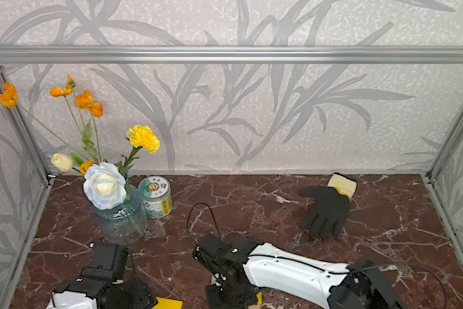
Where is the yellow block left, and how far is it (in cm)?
(168, 306), 95.1 cm
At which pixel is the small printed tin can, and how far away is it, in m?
(155, 192), 1.077 m
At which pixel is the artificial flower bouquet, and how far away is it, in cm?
(106, 187), 75.6 cm
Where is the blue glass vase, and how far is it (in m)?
(117, 226), 1.088 m
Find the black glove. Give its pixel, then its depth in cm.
(327, 207), 115.7 cm
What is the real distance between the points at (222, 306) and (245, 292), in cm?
6.9
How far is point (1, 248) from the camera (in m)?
1.055
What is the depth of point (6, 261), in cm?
108.0
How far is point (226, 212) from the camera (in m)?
1.144
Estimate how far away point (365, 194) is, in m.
1.190
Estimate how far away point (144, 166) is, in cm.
125.7
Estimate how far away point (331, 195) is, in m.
1.168
